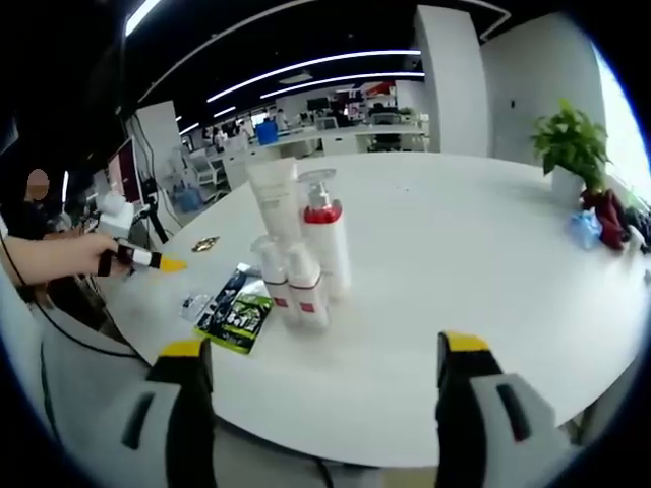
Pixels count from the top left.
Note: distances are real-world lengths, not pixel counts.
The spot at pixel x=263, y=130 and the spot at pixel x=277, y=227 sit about 292 centimetres from each other.
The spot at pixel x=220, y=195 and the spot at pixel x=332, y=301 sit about 361 centimetres from each other.
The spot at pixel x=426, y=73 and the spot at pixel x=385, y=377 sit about 313 centimetres from each other.
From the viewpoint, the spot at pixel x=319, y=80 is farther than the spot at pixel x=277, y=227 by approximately 409 centimetres.
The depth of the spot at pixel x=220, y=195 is 329 centimetres.
